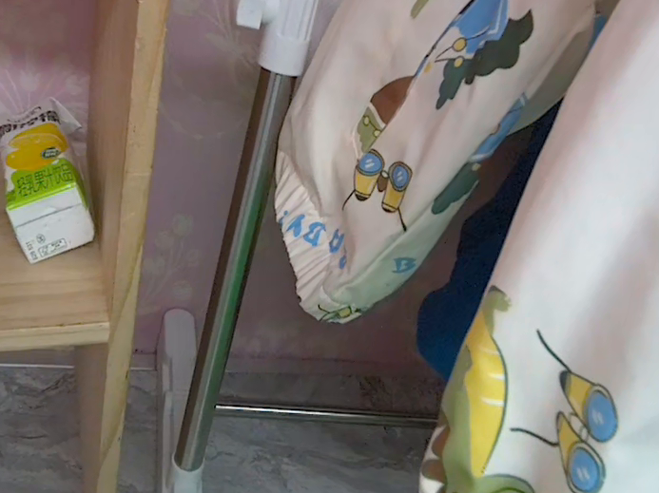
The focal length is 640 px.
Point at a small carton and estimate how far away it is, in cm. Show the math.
Pixel: (49, 217)
Opposite edges: (5, 187), (79, 175)
Span in pixels = sqrt((79 - 5)^2 + (187 - 175)^2) = 75 px
Actual span ≈ 4.5 cm
Depth = focal length * actual span / span in pixels = 640 * 4.5 / 75 = 38.4 cm
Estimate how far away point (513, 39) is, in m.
0.281
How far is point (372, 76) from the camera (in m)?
0.331
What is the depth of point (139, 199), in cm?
33.9
